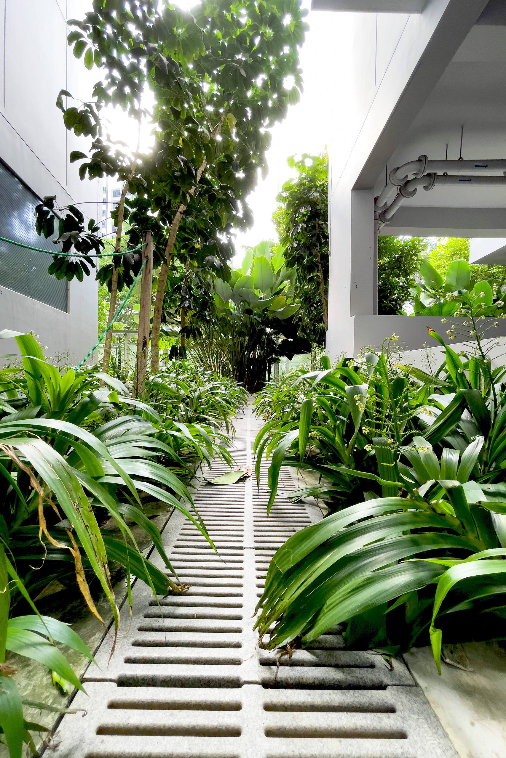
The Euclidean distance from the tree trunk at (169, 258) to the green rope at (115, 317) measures 0.98 m.
